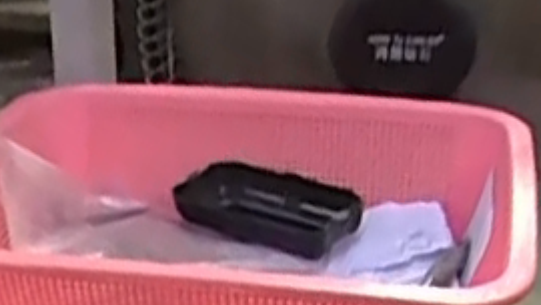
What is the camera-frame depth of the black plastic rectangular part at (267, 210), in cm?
63.9
